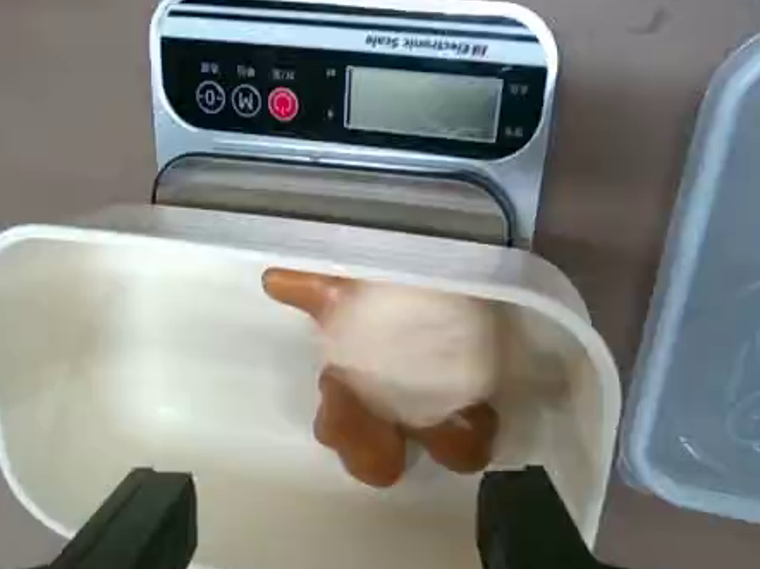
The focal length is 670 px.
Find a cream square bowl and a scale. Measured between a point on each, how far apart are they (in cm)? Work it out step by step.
Cream square bowl: at (50, 370), depth ≈ 23.7 cm
Scale: at (353, 104), depth ≈ 23.6 cm
Difference in the image plane ≈ 14.4 cm
Depth difference = 23.7 - 23.6 = 0.1 cm
Distance = sqrt(difference in the image plane^2 + depth difference^2) = sqrt(14.4^2 + 0.1^2) = 14.4 cm
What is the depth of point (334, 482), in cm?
25.7
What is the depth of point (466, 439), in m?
0.227
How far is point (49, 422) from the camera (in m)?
0.239
